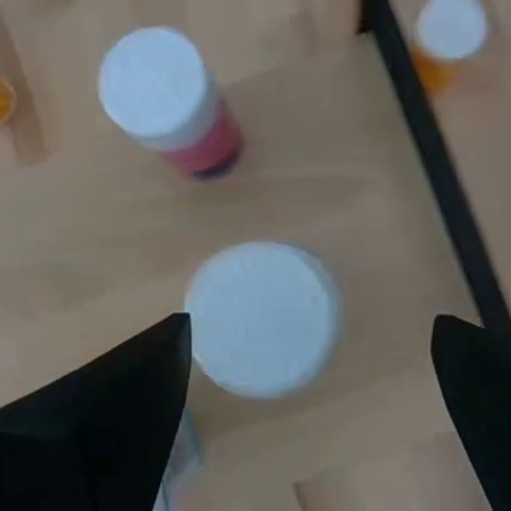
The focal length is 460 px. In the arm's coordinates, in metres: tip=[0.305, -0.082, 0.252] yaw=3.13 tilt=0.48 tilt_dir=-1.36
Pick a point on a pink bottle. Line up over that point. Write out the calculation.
Pink bottle: at (169, 98)
Going straight down, the gripper lands at: (322, 336)
Error right in the picture ≈ -0.052 m
Error up in the picture ≈ 0.079 m
Picture right, in the arm's axes = (cos(yaw), sin(yaw)) = (cos(3.13), sin(3.13)) = (-1.000, 0.012)
Picture up, in the arm's axes = (-sin(yaw), cos(yaw)) = (-0.012, -1.000)
Move = error right × picture right + error up × picture up = -0.052 × (-1.000, 0.012) + 0.079 × (-0.012, -1.000) = (0.051, -0.080) m
New position = tip + move = (0.305, -0.082) + (0.051, -0.080) = (0.356, -0.162) m
Length of the move = √(0.051² + (-0.080)²) = 0.095 m
Lined up already (within 0.02 m)? 0.095 ≥ 0.02, so no
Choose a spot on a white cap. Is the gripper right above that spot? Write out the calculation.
White cap: at (263, 315)
Going straight down, the gripper lands at: (322, 336)
Error right in the picture ≈ -0.017 m
Error up in the picture ≈ 0.006 m
Picture right, in the arm's axes = (cos(yaw), sin(yaw)) = (cos(3.13), sin(3.13)) = (-1.000, 0.012)
Picture up, in the arm's axes = (-sin(yaw), cos(yaw)) = (-0.012, -1.000)
Move = error right × picture right + error up × picture up = -0.017 × (-1.000, 0.012) + 0.006 × (-0.012, -1.000) = (0.017, -0.006) m
New position = tip + move = (0.305, -0.082) + (0.017, -0.006) = (0.322, -0.088) m
Length of the move = √(0.017² + (-0.006)²) = 0.018 m
Lined up (within 0.02 m)? 0.018 < 0.02, so yes
